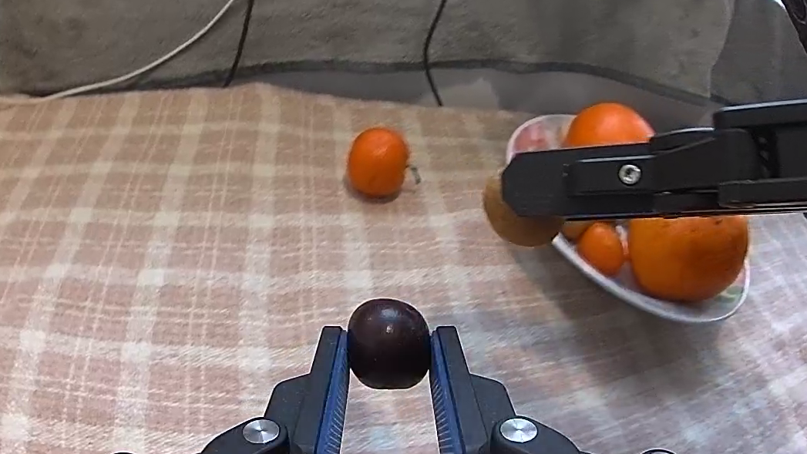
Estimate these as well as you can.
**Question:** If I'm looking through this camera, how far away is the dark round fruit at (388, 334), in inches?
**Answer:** 4.5 in

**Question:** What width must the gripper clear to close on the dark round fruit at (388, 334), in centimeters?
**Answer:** 2.1 cm

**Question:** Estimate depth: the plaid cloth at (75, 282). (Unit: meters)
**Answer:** 0.180 m

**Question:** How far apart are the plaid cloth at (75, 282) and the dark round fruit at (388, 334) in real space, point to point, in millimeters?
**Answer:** 158 mm

